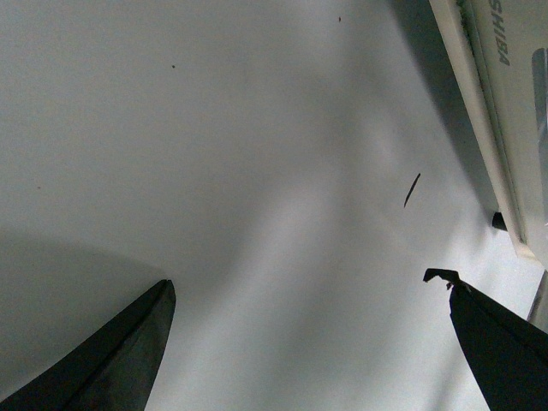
- fingertips → the cream-white oven located at 505,112: 125 mm.
